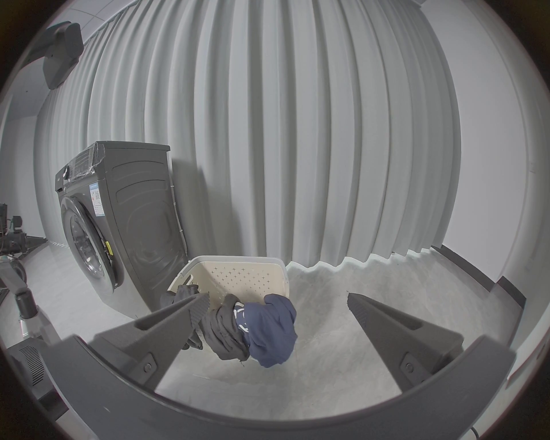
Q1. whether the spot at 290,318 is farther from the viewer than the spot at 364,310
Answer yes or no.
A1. Yes

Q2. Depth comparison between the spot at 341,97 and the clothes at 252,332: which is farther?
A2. The spot at 341,97

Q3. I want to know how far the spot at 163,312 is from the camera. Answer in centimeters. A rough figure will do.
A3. Approximately 6 cm

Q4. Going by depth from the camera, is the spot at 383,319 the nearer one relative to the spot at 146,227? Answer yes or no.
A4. Yes

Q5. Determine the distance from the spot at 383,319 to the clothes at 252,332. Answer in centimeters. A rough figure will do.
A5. Approximately 34 cm

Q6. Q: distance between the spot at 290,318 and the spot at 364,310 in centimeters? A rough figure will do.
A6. Approximately 29 cm

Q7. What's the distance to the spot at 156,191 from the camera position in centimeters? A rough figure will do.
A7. Approximately 55 cm

